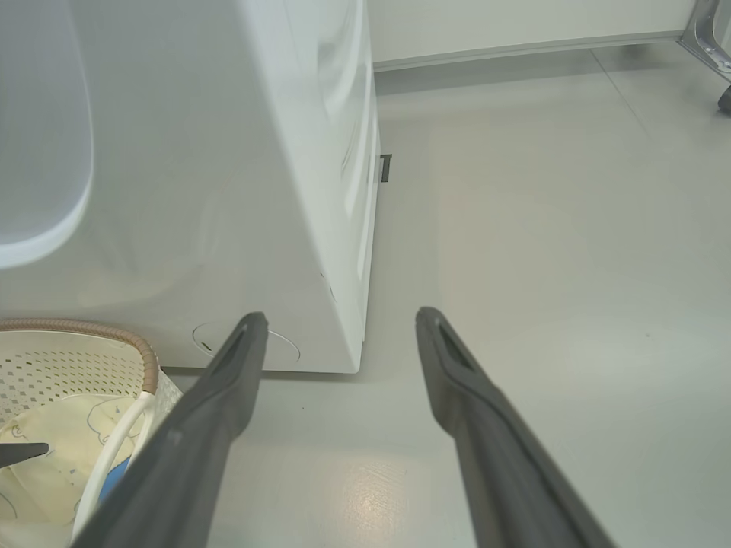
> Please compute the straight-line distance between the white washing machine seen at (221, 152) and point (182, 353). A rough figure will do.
~29 centimeters
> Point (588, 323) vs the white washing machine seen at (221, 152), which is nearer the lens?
the white washing machine seen at (221, 152)
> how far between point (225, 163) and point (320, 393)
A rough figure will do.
~30 centimeters
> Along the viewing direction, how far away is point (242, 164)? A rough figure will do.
~19 centimeters
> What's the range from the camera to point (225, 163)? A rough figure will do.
~19 centimeters
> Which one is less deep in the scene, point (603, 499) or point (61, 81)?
point (61, 81)
